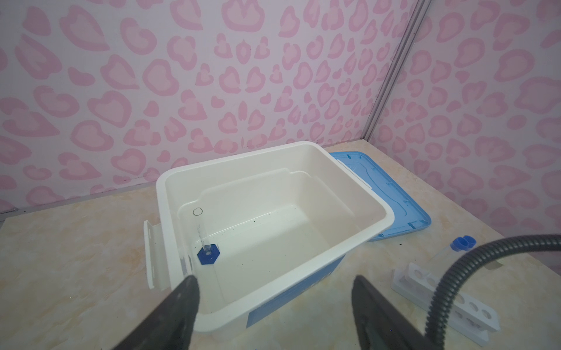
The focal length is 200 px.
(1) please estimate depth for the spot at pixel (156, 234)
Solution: 26.8 centimetres.
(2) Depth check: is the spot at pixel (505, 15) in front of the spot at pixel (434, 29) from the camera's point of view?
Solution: yes
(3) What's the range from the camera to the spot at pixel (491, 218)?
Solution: That's 60.5 centimetres.
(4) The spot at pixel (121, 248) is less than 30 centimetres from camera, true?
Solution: no
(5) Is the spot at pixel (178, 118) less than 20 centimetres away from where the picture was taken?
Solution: no
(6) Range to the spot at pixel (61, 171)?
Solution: Looks like 44.6 centimetres.
